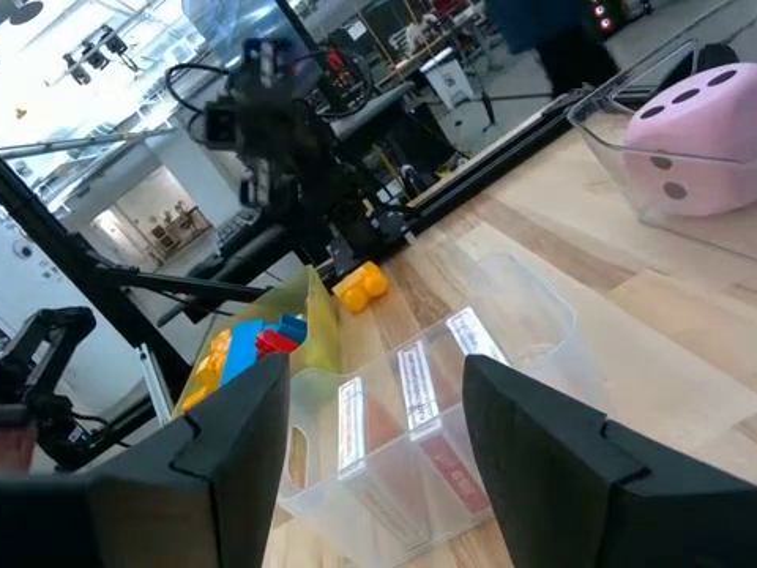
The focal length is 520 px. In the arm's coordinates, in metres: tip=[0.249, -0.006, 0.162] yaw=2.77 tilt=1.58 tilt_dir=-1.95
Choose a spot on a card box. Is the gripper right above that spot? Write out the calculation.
Card box: at (418, 387)
Going straight down, the gripper lands: below the image
Gap right in the image ≈ -0.027 m
Gap up in the image ≈ 0.170 m
Image right, in the arm's axes = (cos(yaw), sin(yaw)) = (cos(2.77), sin(2.77)) = (-0.932, 0.363)
Image up, in the arm's axes = (-sin(yaw), cos(yaw)) = (-0.363, -0.932)
Move = gap right × image right + gap up × image up = -0.027 × (-0.932, 0.363) + 0.170 × (-0.363, -0.932) = (-0.037, -0.168) m
Target = tip + move = (0.249, -0.006) + (-0.037, -0.168) = (0.212, -0.174) m
Length of the move = √((-0.037)² + (-0.168)²) = 0.172 m
Lined up (within 0.02 m)? 0.172 ≥ 0.02, so no
